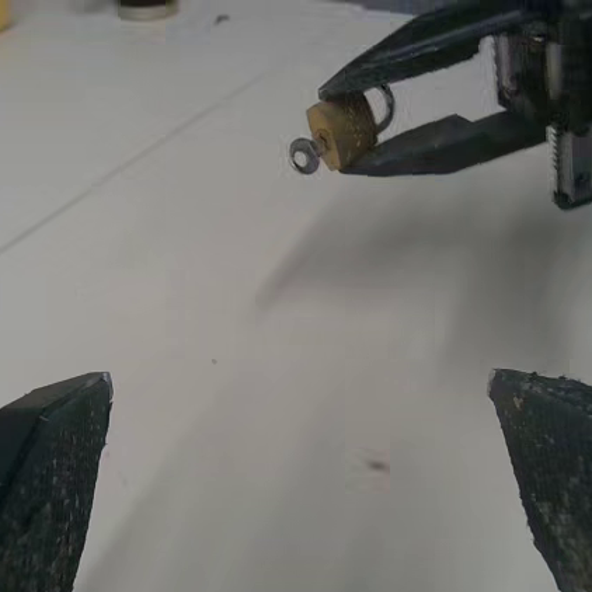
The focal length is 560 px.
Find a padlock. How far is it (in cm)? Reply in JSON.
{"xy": [345, 131], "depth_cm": 19.5}
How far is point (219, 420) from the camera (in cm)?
21.2
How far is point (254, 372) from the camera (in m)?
0.228
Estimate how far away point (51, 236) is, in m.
0.298
